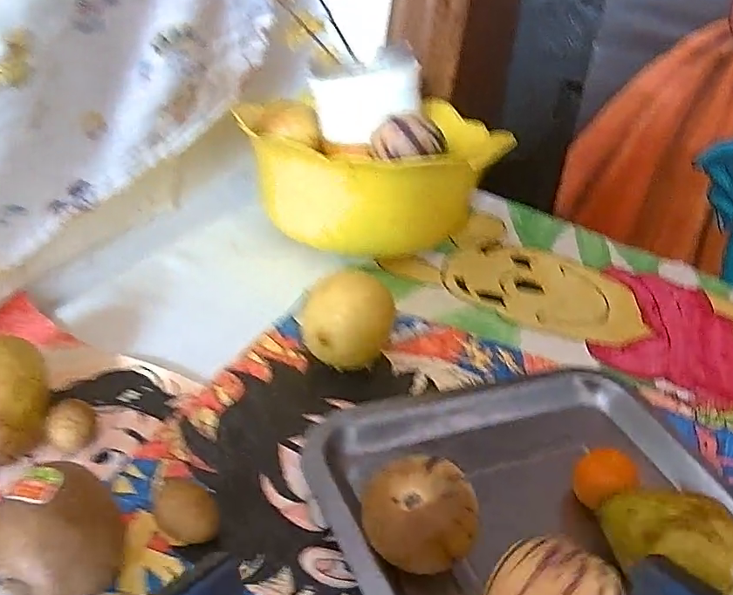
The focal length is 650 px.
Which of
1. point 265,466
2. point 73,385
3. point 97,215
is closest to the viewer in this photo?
point 265,466

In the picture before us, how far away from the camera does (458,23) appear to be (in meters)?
0.575

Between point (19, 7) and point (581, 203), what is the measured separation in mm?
715

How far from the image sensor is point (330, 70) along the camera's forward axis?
0.462 metres

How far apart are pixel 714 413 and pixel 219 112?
16.40 inches

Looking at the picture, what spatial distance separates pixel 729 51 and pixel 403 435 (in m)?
0.646

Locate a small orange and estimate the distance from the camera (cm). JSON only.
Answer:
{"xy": [605, 477], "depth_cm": 28.1}

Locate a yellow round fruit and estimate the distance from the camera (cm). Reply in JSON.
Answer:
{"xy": [347, 320], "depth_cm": 35.7}

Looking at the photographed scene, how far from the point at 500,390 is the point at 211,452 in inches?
6.32

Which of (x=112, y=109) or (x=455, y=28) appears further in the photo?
(x=455, y=28)

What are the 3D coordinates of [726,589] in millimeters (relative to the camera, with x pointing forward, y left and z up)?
(211, -144, -114)

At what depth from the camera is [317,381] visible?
37.0cm

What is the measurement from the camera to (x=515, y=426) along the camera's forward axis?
13.51 inches

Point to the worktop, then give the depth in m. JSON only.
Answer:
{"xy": [171, 288], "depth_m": 0.449}

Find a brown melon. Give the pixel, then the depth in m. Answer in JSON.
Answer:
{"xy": [421, 515], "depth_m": 0.240}

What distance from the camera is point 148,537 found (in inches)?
10.01

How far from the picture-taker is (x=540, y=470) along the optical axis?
0.314 meters

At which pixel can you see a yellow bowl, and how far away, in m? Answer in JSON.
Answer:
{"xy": [372, 196], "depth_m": 0.449}

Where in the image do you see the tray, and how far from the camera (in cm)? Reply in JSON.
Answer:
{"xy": [520, 410], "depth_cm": 35.3}

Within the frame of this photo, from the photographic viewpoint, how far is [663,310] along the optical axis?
49.7cm

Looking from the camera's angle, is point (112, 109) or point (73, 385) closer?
point (73, 385)

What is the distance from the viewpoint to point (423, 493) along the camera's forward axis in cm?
24.6

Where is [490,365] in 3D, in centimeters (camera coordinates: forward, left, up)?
(39.3, -7.7, -4.1)
